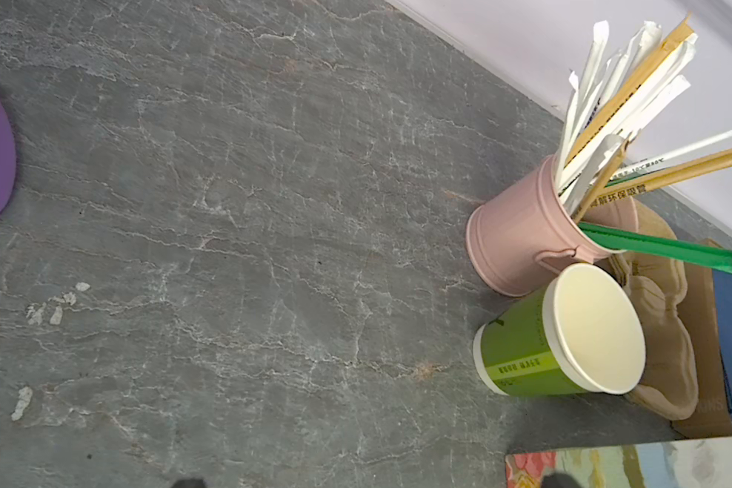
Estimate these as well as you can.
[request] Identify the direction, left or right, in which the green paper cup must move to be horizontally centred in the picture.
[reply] left
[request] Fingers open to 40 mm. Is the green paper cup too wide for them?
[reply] yes
